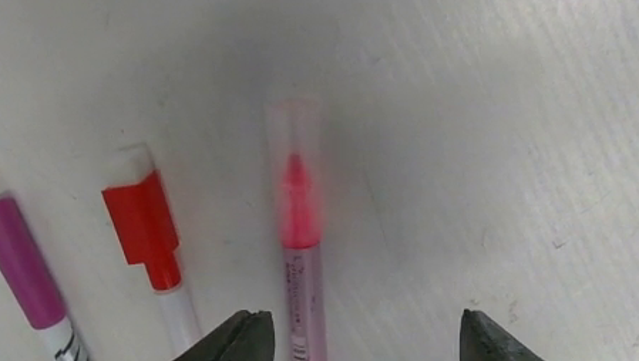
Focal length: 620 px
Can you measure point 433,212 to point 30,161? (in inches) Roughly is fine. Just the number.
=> 5
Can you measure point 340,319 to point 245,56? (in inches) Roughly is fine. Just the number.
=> 3
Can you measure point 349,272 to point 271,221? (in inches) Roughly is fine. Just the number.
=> 1
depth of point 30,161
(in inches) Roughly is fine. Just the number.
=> 7
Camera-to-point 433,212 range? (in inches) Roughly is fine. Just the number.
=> 7
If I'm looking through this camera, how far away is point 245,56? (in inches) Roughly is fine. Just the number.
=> 6
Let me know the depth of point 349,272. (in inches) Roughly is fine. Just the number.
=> 7
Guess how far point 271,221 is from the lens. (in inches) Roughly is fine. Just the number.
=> 7
